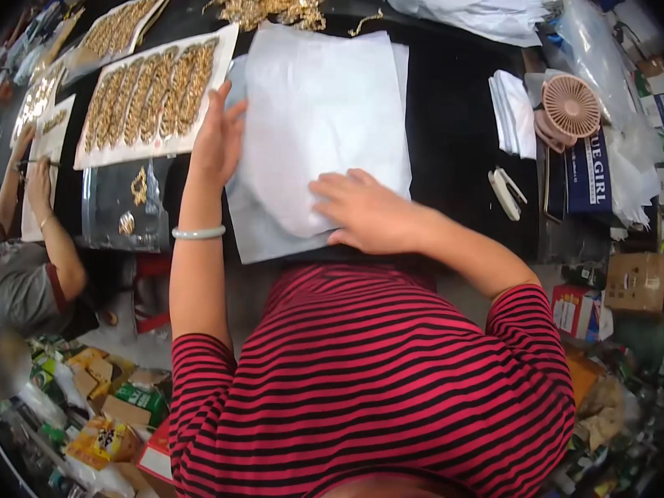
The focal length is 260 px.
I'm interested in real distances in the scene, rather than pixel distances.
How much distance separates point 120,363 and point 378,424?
169.9 centimetres

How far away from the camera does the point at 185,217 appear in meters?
0.283

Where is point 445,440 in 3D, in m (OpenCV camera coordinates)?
(0.081, 0.136, 0.130)

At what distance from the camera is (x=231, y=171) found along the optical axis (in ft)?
1.028

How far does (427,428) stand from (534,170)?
535mm

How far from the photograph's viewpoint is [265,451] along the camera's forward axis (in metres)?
0.145

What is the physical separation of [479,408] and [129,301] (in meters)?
0.947

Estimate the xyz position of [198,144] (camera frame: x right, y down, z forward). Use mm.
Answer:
(-156, -122, 252)

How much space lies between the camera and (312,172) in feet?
1.182

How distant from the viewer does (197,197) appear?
278 millimetres

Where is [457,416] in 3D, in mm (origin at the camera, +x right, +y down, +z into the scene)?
(93, 124, 142)

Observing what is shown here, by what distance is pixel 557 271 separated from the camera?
1.248 m

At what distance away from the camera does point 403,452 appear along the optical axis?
0.129 metres

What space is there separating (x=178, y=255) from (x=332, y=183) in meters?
0.224

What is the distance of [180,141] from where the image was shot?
34.4cm

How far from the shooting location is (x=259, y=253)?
37.3cm
